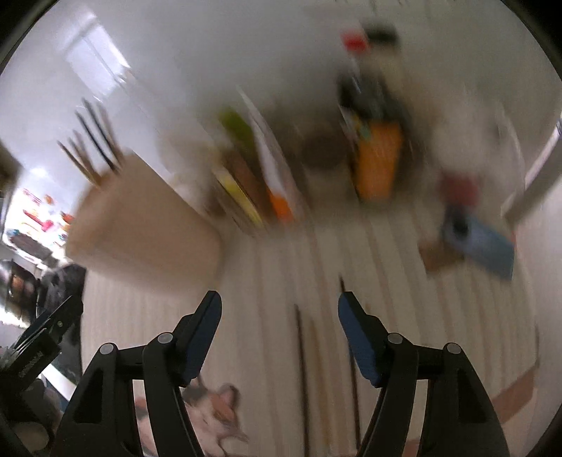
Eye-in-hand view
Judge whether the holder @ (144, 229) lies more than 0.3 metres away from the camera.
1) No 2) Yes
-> 1)
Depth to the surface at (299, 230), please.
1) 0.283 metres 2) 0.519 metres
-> 1)
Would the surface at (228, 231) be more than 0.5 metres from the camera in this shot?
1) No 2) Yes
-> 1)
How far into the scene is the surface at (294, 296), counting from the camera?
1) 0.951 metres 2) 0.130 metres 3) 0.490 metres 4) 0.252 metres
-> 4)
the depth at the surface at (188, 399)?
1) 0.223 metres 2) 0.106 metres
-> 1)
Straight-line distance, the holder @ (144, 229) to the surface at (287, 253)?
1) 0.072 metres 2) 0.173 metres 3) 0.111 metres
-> 2)
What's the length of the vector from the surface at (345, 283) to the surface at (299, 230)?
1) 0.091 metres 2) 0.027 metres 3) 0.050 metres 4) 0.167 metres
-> 1)
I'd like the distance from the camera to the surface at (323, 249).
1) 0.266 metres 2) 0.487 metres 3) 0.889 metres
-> 1)
